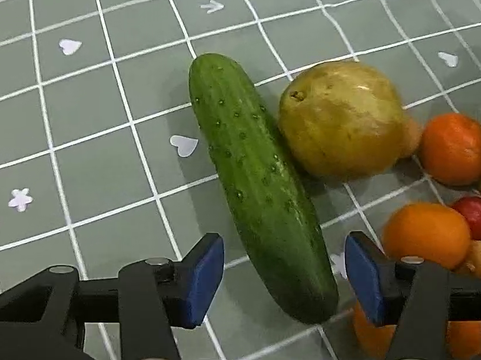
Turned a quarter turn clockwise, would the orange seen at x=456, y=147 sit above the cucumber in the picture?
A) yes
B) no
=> B) no
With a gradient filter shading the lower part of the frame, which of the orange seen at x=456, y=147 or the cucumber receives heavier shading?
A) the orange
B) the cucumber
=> B) the cucumber
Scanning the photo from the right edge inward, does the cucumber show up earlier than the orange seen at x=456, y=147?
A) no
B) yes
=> A) no
